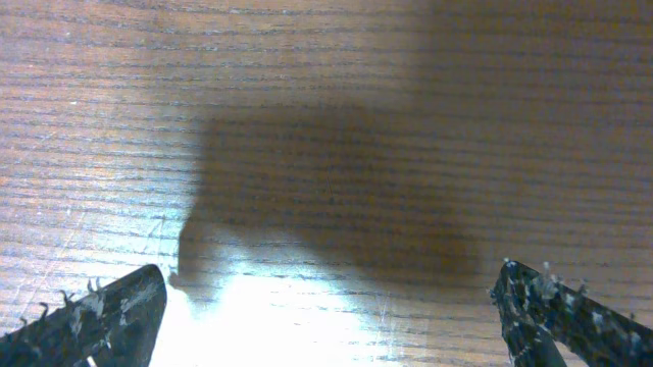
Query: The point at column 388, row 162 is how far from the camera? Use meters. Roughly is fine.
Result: 0.10 meters
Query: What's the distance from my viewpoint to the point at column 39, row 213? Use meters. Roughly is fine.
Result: 0.10 meters
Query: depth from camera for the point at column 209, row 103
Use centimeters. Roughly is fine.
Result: 10 centimeters
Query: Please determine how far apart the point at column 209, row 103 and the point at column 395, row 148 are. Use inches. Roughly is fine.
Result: 2 inches
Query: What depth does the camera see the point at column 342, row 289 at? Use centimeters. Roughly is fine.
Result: 11 centimeters
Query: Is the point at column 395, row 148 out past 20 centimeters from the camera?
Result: no
